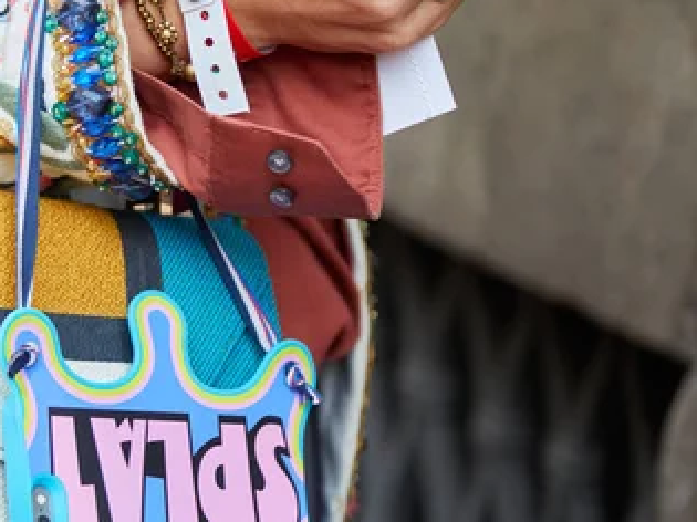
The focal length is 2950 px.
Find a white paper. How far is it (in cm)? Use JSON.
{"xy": [414, 87], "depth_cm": 144.6}
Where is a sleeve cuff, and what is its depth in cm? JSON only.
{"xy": [284, 89], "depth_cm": 146.2}
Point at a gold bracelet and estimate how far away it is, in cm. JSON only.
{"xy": [162, 27], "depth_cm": 144.6}
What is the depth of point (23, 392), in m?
1.387
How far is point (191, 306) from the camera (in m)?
1.461
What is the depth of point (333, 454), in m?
1.681
